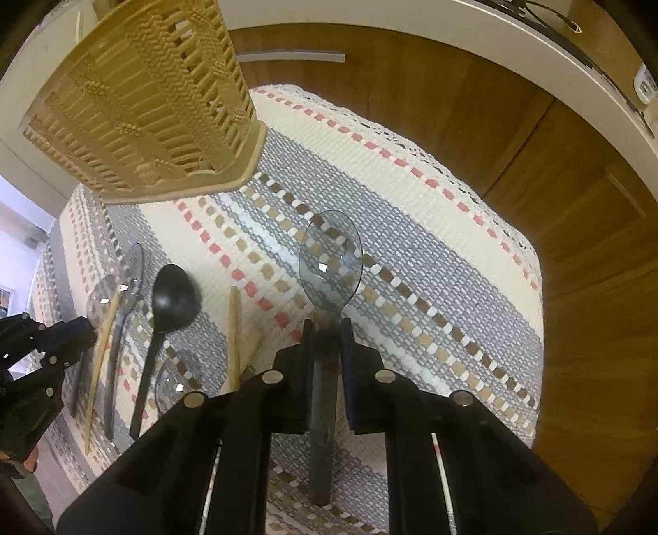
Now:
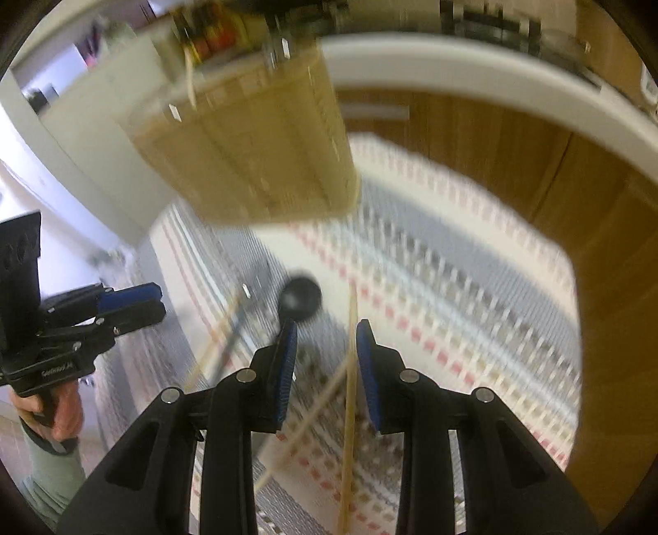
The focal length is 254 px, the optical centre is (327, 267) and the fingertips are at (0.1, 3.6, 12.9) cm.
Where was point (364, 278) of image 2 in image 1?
[252, 274]
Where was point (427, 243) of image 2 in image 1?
[341, 227]
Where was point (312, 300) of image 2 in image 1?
[187, 299]
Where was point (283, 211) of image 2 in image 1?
[169, 185]
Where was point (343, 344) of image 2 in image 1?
[223, 357]
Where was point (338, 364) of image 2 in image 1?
[221, 380]
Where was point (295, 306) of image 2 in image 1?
[166, 307]
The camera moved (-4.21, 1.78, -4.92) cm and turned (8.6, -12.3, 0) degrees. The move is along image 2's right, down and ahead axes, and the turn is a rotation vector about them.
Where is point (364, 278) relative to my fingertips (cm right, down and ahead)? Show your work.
Match in image 1: (252, 274)
Lens distortion: small
Corrected for the turn = (252, 274) rotated by (-8.6, 12.3, 0) degrees = (308, 312)
Disparity in x = 308 - 364 = -56 px
Pixels from centre = 308 - 327 = -19 px
Depth = (focal length × move right - pixels from centre × move ahead) / disparity = (254 × (-4.21) - (-19) × (-4.92)) / (-56) = (-1069.34 - 93.48) / (-56) = -1162.82 / (-56) = 20.8 cm
Right of the camera = (x - centre x) × depth / focal length = (364 - 327) × 20.8 / 254 = 3.0 cm
Down from the camera = (y - centre y) × depth / focal length = (278 - 267) × 20.8 / 254 = 0.9 cm
Offset = (right, down, depth) - fingertips = (3.0, 0.9, 20.8) - (0.1, 3.6, 12.9) = (2.9, -2.7, 7.9) cm
Would the fingertips close on that exact spot? no
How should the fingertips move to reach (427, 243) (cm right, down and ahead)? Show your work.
Match in image 1: (341, 227)
Lens distortion: too large to triangulate
Depth ≈ 19.6 cm
Right of the camera ≈ 8.1 cm
Down from the camera ≈ -2.0 cm
Offset = (right, down, depth) - fingertips = (8.1, -2.0, 19.6) - (0.1, 3.6, 12.9) = (8.0, -5.6, 6.7) cm
Would the fingertips close on that exact spot? no
